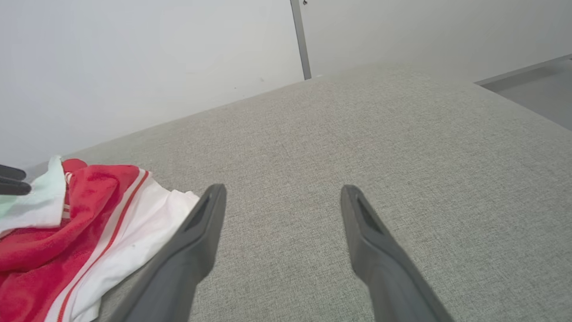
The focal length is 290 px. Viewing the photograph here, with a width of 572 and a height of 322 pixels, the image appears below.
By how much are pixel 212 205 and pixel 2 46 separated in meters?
0.67

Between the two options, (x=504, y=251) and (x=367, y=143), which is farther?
(x=367, y=143)

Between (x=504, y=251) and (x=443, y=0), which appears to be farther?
(x=443, y=0)

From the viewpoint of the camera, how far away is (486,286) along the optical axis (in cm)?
18.1

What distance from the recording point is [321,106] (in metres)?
0.38

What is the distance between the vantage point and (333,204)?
246mm

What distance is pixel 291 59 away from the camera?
648 millimetres

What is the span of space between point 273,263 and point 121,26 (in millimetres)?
543

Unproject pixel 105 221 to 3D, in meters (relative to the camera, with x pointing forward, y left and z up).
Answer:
(0.254, 0.160, -0.054)

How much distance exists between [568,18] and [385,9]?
0.67 metres

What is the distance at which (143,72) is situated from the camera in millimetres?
579

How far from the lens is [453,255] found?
0.20 metres

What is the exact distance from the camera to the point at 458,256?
197mm

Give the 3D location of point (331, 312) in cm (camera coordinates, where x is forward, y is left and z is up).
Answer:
(18.8, -2.8, -9.5)

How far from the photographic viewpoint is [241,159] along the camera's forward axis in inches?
12.45

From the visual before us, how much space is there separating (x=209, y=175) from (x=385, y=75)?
30.7 centimetres

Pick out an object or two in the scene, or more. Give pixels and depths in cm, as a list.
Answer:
- garment (32, 261): 21.4 cm

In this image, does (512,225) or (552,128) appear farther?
(552,128)
